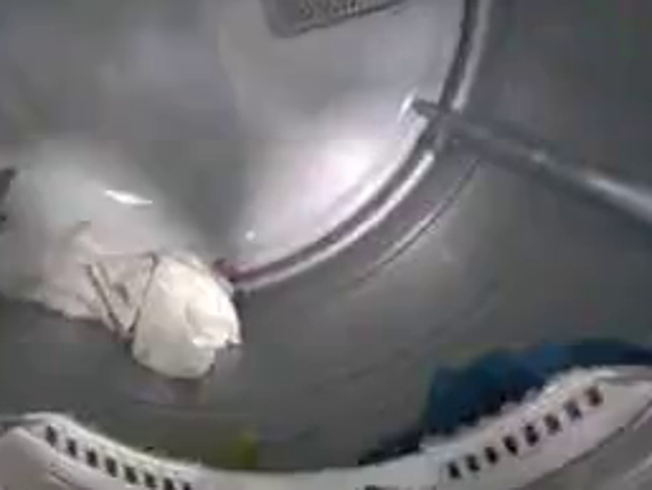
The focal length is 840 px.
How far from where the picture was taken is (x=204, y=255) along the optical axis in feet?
0.283

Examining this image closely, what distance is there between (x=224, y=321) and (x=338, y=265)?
0.014 m

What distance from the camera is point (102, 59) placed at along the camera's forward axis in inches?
3.33

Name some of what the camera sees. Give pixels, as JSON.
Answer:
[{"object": "faint yellow-green scrap", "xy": [237, 448]}]

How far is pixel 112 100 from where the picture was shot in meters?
0.085

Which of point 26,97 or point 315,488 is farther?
point 26,97

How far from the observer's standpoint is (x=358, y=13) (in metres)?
0.087

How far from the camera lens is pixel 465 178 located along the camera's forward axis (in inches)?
3.26

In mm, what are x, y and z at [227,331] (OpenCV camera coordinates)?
(-9, 8, 79)

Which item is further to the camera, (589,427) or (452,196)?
(452,196)

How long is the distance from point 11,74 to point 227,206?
1.03 inches

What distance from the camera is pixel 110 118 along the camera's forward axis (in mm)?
86

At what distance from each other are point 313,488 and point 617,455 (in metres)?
0.012

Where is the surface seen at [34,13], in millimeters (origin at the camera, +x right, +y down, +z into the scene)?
(-29, -24, 81)

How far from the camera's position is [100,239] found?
0.267 feet

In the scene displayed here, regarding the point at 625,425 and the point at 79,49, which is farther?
the point at 79,49

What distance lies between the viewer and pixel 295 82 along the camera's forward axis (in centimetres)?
8.8

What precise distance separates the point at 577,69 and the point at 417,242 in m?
0.020
